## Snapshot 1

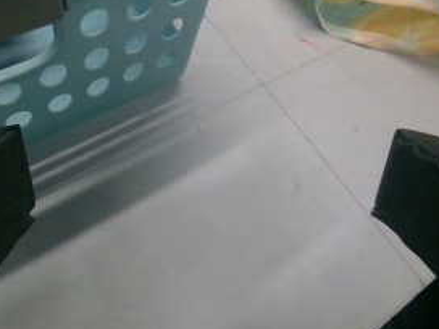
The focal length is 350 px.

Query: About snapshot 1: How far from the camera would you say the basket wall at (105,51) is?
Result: 10.9 cm
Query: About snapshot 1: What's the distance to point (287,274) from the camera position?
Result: 13.4 cm
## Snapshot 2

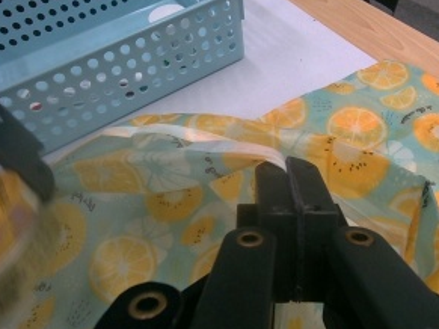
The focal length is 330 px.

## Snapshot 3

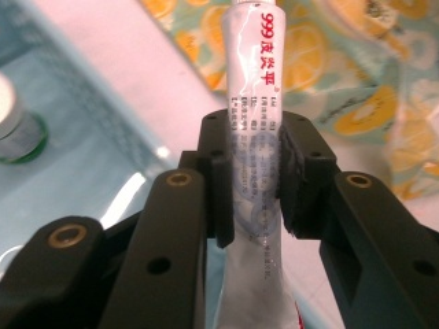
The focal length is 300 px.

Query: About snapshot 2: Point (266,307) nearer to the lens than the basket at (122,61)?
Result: yes
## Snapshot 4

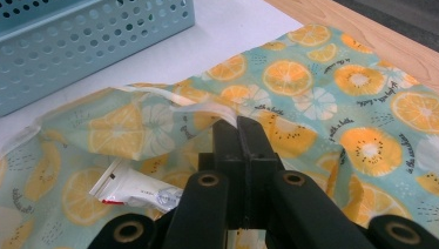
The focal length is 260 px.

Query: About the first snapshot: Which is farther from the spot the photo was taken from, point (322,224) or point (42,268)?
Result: point (322,224)
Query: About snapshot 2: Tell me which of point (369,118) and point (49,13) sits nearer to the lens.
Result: point (369,118)
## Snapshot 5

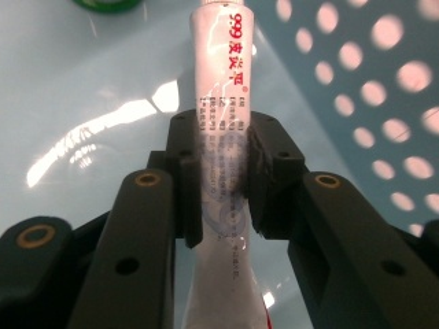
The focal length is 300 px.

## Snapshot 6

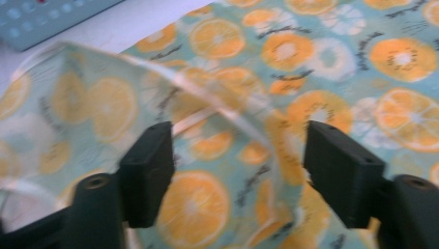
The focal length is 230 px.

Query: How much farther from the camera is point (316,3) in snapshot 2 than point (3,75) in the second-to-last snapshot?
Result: 33.2 cm
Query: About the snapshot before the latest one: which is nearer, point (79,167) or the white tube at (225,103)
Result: the white tube at (225,103)
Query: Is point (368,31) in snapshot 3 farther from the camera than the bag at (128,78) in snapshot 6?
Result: yes
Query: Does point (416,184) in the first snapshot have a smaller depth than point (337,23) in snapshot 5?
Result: yes
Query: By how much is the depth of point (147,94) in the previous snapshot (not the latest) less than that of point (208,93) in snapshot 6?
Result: 6.4 cm
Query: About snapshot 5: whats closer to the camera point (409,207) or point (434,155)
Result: point (434,155)
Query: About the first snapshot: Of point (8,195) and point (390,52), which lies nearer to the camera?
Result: point (8,195)
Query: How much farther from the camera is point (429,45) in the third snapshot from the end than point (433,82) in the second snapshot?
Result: 89.7 cm
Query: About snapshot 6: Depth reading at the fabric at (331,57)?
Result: 19.6 cm
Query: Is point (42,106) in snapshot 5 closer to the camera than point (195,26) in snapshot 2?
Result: yes
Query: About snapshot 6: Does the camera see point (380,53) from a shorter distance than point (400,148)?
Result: no
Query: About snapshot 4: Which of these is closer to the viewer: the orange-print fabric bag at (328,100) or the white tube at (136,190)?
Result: the white tube
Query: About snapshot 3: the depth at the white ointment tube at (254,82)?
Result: 8.6 cm
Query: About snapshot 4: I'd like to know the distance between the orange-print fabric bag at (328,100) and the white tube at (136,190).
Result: 19.4 cm
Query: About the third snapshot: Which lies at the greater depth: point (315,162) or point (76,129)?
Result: point (76,129)
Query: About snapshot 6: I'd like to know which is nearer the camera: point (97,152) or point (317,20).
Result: point (97,152)
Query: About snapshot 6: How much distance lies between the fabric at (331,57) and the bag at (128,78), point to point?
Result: 17.8 cm
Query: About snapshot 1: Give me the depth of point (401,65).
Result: 20.1 cm
